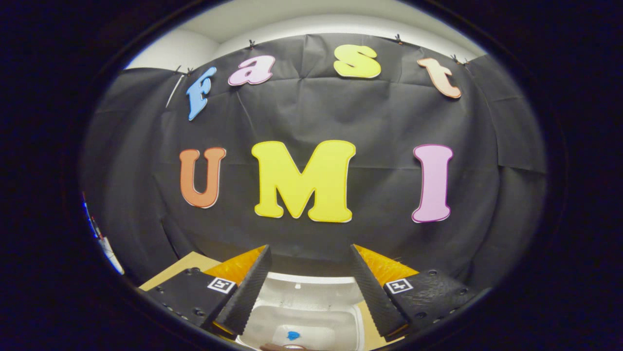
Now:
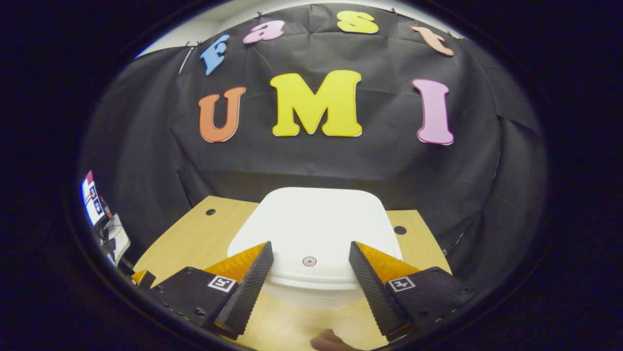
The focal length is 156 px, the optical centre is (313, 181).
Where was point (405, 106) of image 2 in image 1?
[402, 183]
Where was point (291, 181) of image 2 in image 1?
[276, 259]
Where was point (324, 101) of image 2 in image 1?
[312, 182]
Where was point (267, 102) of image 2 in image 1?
[249, 174]
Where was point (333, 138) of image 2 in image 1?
[320, 223]
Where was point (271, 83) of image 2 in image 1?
[253, 151]
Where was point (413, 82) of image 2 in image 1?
[415, 150]
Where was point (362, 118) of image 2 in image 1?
[352, 203]
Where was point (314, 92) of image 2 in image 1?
[300, 170]
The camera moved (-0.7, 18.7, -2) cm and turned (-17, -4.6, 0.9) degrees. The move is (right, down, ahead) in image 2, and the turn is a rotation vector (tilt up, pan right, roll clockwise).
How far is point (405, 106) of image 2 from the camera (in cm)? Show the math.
In image 1: (402, 183)
Lens distortion: too large to triangulate
Depth by eye ~ 42.5 cm
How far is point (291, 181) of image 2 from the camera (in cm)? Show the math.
In image 1: (276, 259)
Lens distortion: too large to triangulate
Depth by eye ~ 66.8 cm
